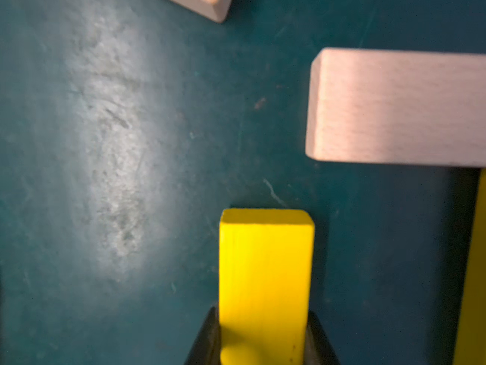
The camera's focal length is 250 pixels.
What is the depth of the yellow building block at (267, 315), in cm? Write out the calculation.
Real size ≈ 2.7 cm
Endpoints: (218, 315), (306, 316)
Apparent size = √((306 − 218)² + (316 − 315)²) = 88 px
Distance from the camera = focal length × real size ÷ apparent size = 250 × 2.7 ÷ 88 = 7.7 cm
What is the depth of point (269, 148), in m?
0.087
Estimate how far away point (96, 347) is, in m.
0.103
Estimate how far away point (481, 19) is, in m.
0.080
